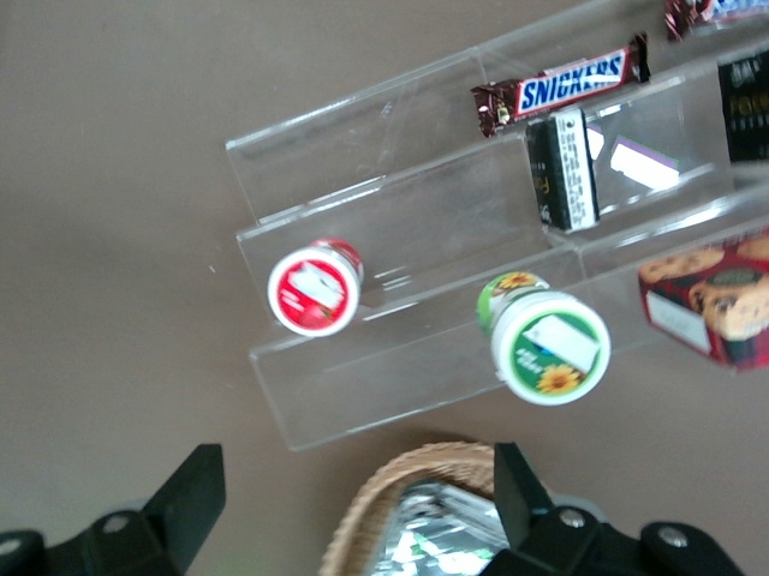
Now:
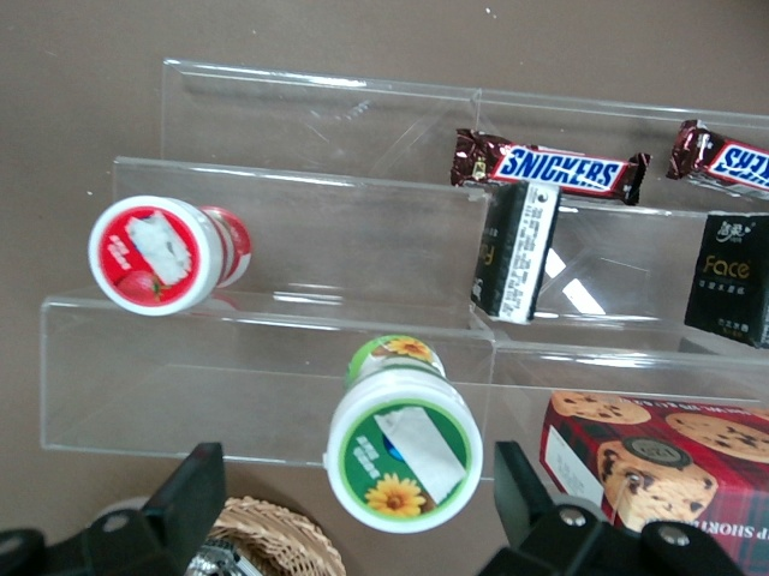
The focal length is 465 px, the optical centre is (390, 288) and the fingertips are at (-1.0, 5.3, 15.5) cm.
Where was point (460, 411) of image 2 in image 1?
[578, 305]
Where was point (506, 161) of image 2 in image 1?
[523, 97]
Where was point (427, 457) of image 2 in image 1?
[569, 345]
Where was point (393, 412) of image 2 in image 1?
[534, 326]
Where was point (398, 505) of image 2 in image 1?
[561, 384]
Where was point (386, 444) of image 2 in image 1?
[537, 348]
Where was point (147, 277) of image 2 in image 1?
[317, 309]
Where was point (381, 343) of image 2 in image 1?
[494, 286]
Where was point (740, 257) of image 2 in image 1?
[759, 89]
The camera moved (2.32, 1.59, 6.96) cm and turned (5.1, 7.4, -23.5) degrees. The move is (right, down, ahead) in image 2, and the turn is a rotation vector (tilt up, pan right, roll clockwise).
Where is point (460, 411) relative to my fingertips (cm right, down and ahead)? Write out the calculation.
Match in image 1: (578, 305)
Lens distortion: small
Without the rotation = (578, 305) rotated by (-5.1, -7.4, 23.5) degrees = (485, 404)
Parallax in x = 485 - 460 = 25 px
Pixels from centre = 485 - 390 = 95 px
Depth = (focal length * move right - pixels from centre * move ahead) / parallax = (465 * 2.32 - 95 * 6.96) / 25 = (1078.8 - 661.2) / 25 = 417.6 / 25 = 16.7 cm
Right of the camera = (x - centre x) * depth / focal length = (460 - 390) * 16.7 / 465 = 2.5 cm
Down from the camera = (y - centre y) * depth / focal length = (411 - 288) * 16.7 / 465 = 4.4 cm
From the fingertips = (right, down, depth) - fingertips = (2.5, 4.4, 16.7) - (-1.0, 5.3, 15.5) = (3.5, -0.9, 1.2) cm
Between the fingers? maybe
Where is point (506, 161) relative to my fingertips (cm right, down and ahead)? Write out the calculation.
Match in image 1: (523, 97)
Lens distortion: small
Without the rotation = (523, 97) rotated by (-5.1, -7.4, 23.5) degrees = (511, 201)
Parallax in y = 201 - 161 = 40 px
Pixels from centre = 201 - 288 = -87 px
Depth = (focal length * move down - pixels from centre * move ahead) / parallax = (465 * 1.59 - (-87) * 6.96) / 40 = (739.35 - (-605.52)) / 40 = 1344.87 / 40 = 33.6 cm
Right of the camera ≈ 8.4 cm
Down from the camera ≈ -9.3 cm
From the fingertips = (right, down, depth) - fingertips = (8.4, -9.3, 33.6) - (-1.0, 5.3, 15.5) = (9.4, -14.6, 18.1) cm
Between the fingers? no
